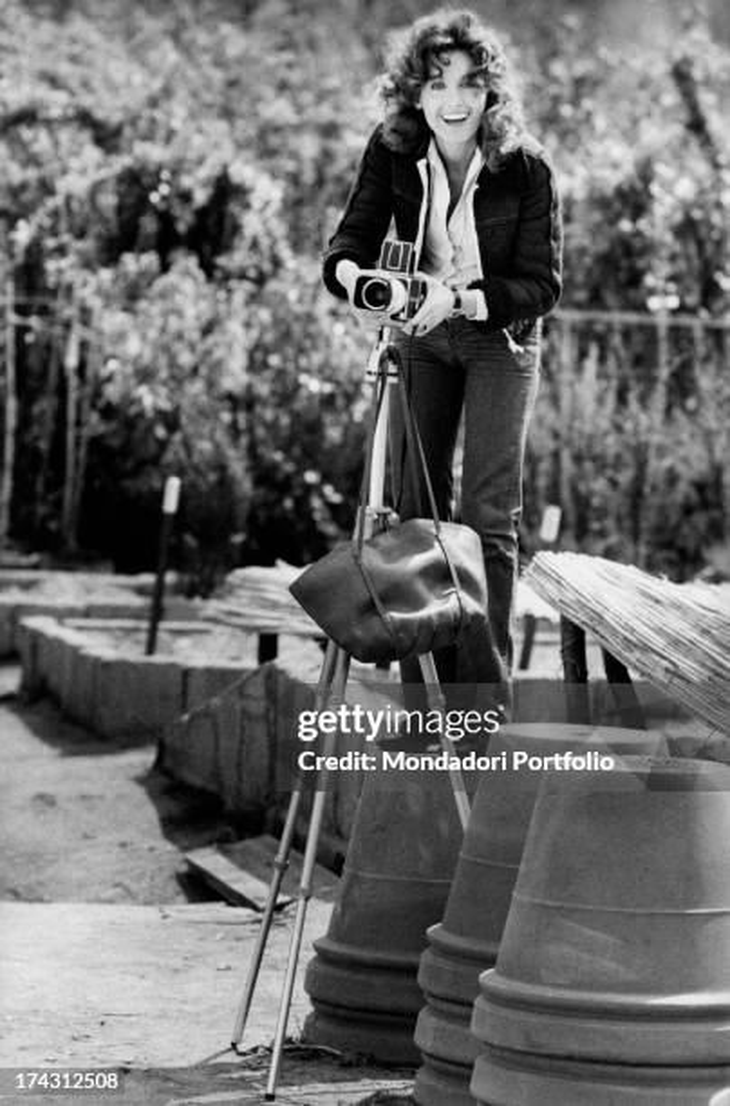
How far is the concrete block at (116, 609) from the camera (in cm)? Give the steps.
Endpoints: (85, 609), (149, 609)
Physical span ≈ 28.9 cm
Apparent span = 149 − 85 = 64 px
Focal length ≈ 3410 px
Depth = focal length × physical span ÷ apparent span = 3410 × 28.9 ÷ 64 = 1539.8 cm
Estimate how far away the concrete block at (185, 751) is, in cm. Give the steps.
Endpoints: (202, 708), (205, 792)
Physical span ≈ 27.7 cm
Apparent span = √((205 − 202)² + (792 − 708)²) = 84 px
Depth = focal length × physical span ÷ apparent span = 3410 × 27.7 ÷ 84 = 1124.5 cm
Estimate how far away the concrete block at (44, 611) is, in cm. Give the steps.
Endpoints: (6, 651), (84, 606)
Physical span ≈ 40.9 cm
Apparent span = √((84 − 6)² + (651 − 606)²) = 90 px
Depth = focal length × physical span ÷ apparent span = 3410 × 40.9 ÷ 90 = 1549.7 cm
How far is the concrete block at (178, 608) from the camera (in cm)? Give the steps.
Endpoints: (151, 608), (200, 608)
Physical span ≈ 21.8 cm
Apparent span = 200 − 151 = 49 px
Depth = focal length × physical span ÷ apparent span = 3410 × 21.8 ÷ 49 = 1517.1 cm
